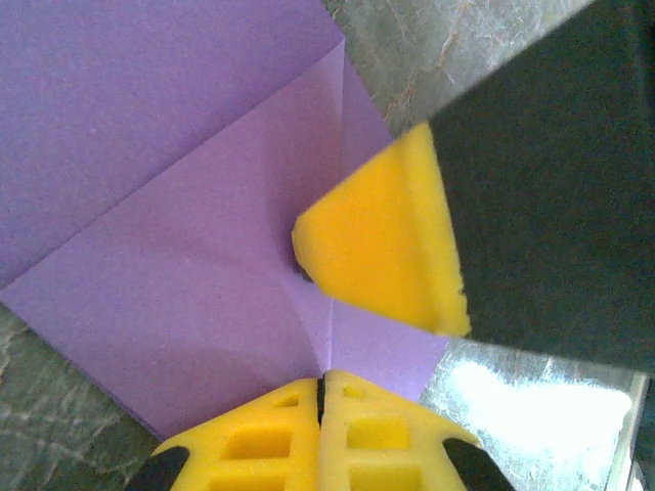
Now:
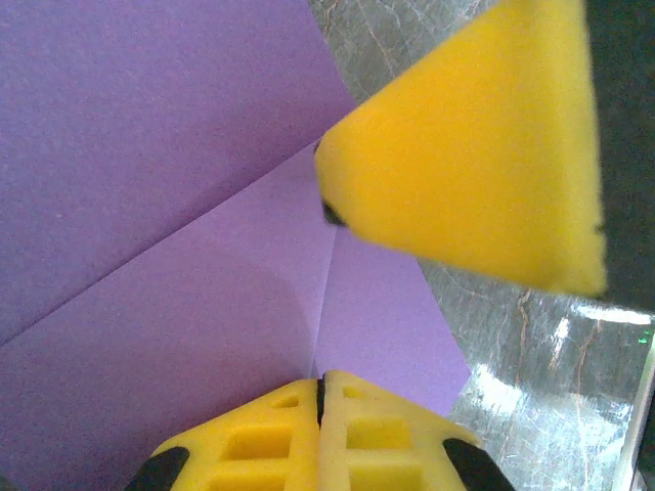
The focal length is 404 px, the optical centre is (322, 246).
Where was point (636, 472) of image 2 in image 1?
[633, 463]
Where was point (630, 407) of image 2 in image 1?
[626, 397]
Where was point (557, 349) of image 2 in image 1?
hidden
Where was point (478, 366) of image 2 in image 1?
hidden
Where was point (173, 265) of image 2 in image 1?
[213, 169]
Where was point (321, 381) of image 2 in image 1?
on the gripper
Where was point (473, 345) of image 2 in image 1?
hidden
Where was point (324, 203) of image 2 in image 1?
moved
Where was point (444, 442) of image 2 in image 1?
on the gripper
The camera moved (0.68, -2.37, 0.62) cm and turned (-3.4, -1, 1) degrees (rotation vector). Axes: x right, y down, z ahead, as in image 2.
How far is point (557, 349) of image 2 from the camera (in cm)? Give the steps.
Same point in image 1: hidden, so can't triangulate
Estimated depth ~ 17.7 cm
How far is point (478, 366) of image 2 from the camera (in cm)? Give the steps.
Same point in image 1: hidden, so can't triangulate
Estimated depth ~ 13.9 cm
